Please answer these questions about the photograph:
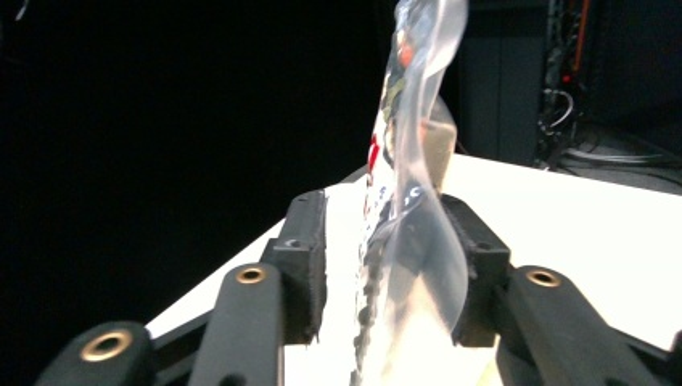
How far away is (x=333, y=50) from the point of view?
1.050 metres

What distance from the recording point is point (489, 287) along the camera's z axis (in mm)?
77

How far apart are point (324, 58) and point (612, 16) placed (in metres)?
1.118

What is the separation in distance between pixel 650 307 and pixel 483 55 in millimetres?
1053

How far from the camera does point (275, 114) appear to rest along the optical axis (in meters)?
0.961

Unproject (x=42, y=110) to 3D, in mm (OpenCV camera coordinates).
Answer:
(-531, -147, 618)

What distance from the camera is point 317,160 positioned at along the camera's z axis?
1.111 m

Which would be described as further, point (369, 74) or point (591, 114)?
point (591, 114)

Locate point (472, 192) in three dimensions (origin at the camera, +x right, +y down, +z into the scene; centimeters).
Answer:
(14.2, -0.1, 37.7)

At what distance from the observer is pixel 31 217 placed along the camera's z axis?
0.644 meters

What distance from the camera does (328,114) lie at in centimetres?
110.0

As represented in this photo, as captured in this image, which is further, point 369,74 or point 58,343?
point 369,74

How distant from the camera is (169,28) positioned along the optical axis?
0.722 meters

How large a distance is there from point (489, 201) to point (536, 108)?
3.069 ft

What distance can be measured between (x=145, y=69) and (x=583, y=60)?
1.576 m

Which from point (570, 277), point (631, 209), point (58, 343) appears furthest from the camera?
point (58, 343)

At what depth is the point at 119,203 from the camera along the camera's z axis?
0.741 meters
